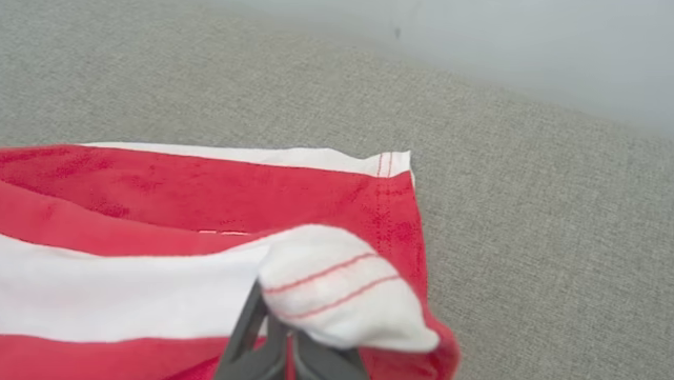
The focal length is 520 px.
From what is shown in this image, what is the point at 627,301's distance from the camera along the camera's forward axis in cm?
22.0

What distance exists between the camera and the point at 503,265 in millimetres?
232

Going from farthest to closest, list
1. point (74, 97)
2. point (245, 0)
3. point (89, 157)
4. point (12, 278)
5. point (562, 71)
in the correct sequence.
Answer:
point (245, 0), point (562, 71), point (74, 97), point (89, 157), point (12, 278)

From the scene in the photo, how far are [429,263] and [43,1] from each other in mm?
353

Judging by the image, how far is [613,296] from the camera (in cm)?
22.2

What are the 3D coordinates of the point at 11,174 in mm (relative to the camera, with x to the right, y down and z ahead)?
(-167, -9, 257)

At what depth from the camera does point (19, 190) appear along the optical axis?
242 millimetres

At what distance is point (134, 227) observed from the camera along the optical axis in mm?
228

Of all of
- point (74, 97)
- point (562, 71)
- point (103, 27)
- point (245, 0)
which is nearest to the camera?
point (74, 97)

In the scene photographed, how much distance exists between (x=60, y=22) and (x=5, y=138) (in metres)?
0.120

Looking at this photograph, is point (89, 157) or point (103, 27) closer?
point (89, 157)

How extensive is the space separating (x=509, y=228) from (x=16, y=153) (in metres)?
0.253

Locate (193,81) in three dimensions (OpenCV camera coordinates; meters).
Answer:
(-0.089, -0.066, 0.325)

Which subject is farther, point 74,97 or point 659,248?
point 74,97

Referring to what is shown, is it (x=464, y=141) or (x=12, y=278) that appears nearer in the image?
(x=12, y=278)

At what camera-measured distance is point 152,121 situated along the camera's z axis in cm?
29.8

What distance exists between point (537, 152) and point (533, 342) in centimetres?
11.6

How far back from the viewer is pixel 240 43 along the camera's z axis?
1.176 ft

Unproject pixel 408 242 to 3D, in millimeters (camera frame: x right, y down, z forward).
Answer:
(33, 24, 236)

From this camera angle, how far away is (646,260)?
0.234m

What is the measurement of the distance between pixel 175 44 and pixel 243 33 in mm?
47

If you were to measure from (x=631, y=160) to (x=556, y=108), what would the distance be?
0.176 feet

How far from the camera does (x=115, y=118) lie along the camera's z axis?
0.299m
